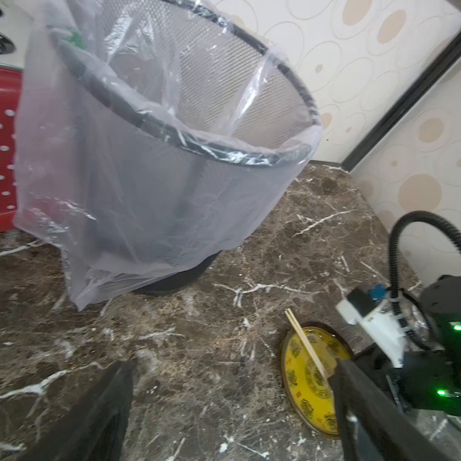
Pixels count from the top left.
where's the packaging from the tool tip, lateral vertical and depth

It's 36 millimeters left, 70 millimeters up and 95 millimeters forward.

